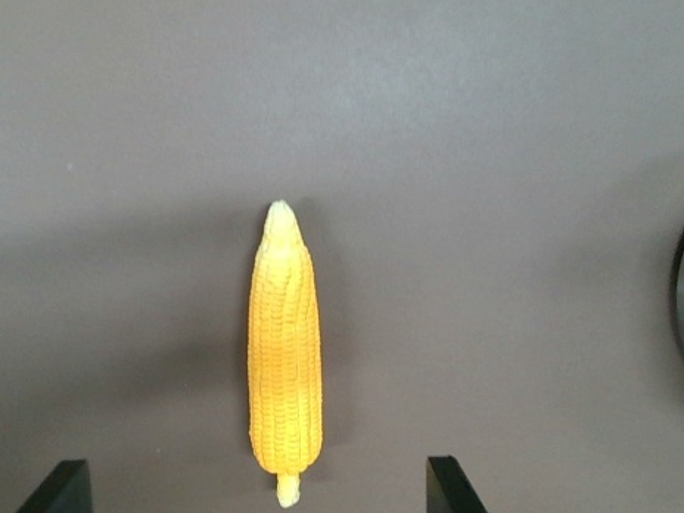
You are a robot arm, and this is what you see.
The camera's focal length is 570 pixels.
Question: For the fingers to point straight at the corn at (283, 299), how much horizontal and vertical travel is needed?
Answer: Right: 0.1 in and up: 0.4 in

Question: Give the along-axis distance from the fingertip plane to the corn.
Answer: 8.0 in

